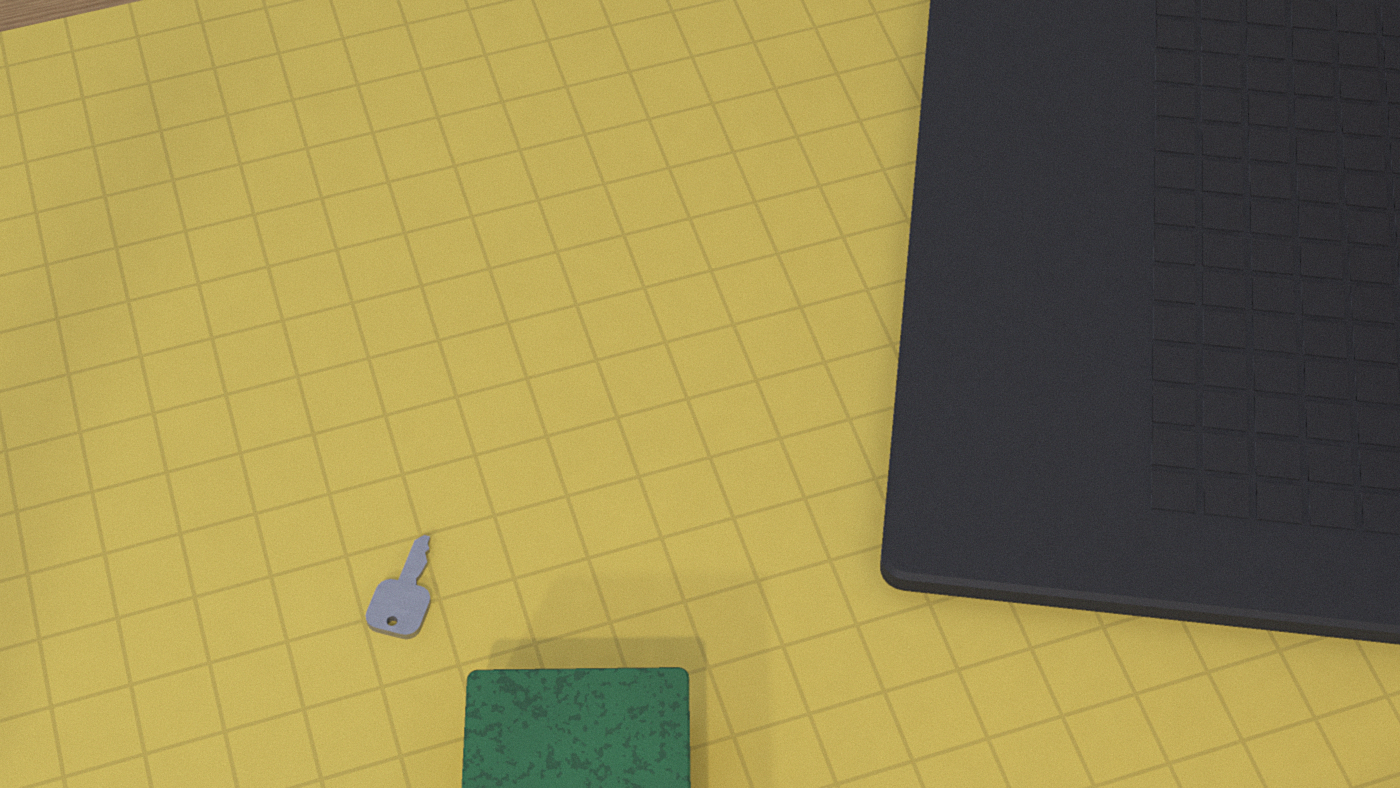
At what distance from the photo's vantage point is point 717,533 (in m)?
0.816

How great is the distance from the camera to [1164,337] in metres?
0.851

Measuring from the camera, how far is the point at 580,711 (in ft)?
2.415

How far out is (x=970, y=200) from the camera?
0.890 metres

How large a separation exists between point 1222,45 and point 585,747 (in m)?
0.421

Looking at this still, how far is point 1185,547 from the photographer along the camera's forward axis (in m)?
0.800

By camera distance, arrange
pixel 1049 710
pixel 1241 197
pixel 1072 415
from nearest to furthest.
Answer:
pixel 1049 710 → pixel 1072 415 → pixel 1241 197

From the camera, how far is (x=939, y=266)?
0.871 meters

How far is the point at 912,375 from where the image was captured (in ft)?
2.761

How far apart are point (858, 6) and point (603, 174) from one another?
0.144m

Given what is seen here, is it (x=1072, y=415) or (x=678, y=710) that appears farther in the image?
(x=1072, y=415)

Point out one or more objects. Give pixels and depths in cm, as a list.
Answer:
- key (402, 597): 79.7 cm

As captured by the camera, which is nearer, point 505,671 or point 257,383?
point 505,671

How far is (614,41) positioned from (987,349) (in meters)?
0.224

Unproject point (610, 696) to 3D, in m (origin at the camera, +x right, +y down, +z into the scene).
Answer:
(-0.030, 0.100, 0.739)

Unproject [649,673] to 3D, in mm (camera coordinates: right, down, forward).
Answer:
(-17, 93, 744)

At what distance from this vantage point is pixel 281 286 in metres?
0.879

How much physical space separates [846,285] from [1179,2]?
204mm
